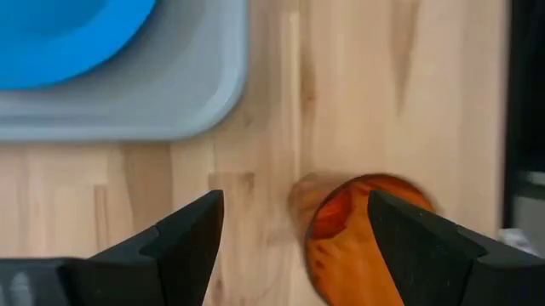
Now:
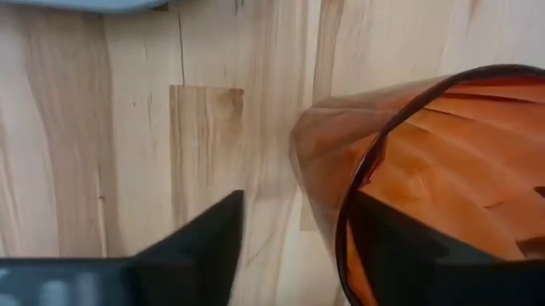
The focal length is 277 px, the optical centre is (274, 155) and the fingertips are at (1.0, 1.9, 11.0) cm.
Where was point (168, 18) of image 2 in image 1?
[206, 135]
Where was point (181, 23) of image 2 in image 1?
[214, 137]
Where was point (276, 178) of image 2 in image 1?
[280, 229]
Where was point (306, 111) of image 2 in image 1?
[297, 183]
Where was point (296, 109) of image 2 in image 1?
[290, 181]
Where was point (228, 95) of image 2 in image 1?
[245, 177]
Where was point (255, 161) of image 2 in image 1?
[265, 220]
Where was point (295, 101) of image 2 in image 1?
[288, 176]
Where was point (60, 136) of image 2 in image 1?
[141, 212]
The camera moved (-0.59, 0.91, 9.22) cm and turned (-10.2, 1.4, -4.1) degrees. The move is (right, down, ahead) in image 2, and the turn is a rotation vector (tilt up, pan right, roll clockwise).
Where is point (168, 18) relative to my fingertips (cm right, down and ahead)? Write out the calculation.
In image 1: (206, 135)
Lens distortion: small
Corrected for the turn = (206, 135) rotated by (10.2, -1.4, 4.1) degrees = (200, 79)
Shift in y = 79 - 18 = 61 px
Pixels from centre = 79 - 155 = -76 px
Depth = (focal length * move down - pixels from centre * move ahead) / shift = (277 * 0.91 - (-76) * 9.22) / 61 = (252.07 - (-700.72)) / 61 = 952.79 / 61 = 15.6 cm
Right of the camera: about -6.1 cm
Down from the camera: about -7.8 cm
From the fingertips = (right, down, depth) - fingertips = (-6.1, -7.8, 15.6) - (1.0, 1.9, 11.0) = (-7.1, -9.7, 4.6) cm
Between the fingers? no
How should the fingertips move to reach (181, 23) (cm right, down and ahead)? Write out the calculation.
In image 1: (214, 137)
Lens distortion: small
Corrected for the turn = (214, 137) rotated by (10.2, -1.4, 4.1) degrees = (208, 81)
Shift in y = 81 - 23 = 58 px
Pixels from centre = 81 - 155 = -74 px
Depth = (focal length * move down - pixels from centre * move ahead) / shift = (277 * 0.91 - (-74) * 9.22) / 58 = (252.07 - (-682.28)) / 58 = 934.35 / 58 = 16.1 cm
Right of the camera = (x - centre x) * depth / focal length = (181 - 274) * 16.1 / 277 = -5.4 cm
Down from the camera = (y - centre y) * depth / focal length = (23 - 155) * 16.1 / 277 = -7.7 cm
From the fingertips = (right, down, depth) - fingertips = (-5.4, -7.7, 16.1) - (1.0, 1.9, 11.0) = (-6.4, -9.6, 5.1) cm
Between the fingers? no
